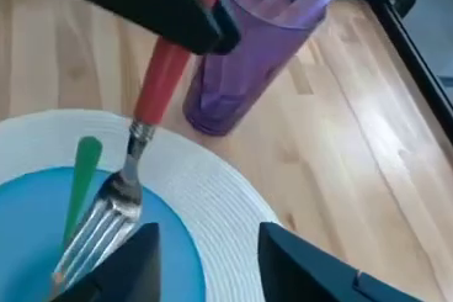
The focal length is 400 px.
[request] 36 cm forward along the gripper axis — would that still leave it short of the blue bowl at (24, 253)?
[reply] No.
[request] How far to the side of the end effector does the blue bowl at (24, 253) lie in cm?
[reply] Left by 12.8 cm.
